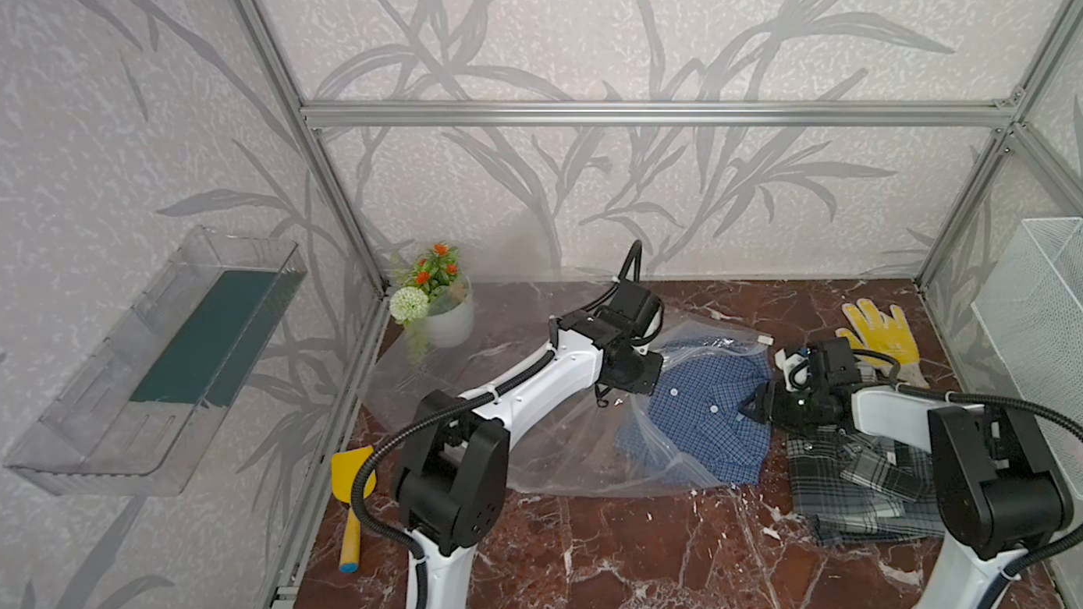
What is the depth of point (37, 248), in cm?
55.6
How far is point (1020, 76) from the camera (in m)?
0.927
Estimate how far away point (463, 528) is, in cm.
51.6
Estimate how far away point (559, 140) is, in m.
1.023
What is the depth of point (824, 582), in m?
0.842
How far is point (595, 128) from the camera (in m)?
1.005
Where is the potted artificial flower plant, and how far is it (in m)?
(436, 307), 1.007 m
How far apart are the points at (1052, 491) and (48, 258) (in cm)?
97.1
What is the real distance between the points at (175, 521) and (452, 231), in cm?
66.6
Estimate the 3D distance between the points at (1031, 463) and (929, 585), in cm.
19.3
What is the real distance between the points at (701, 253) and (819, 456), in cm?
49.2
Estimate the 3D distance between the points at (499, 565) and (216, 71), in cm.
80.8
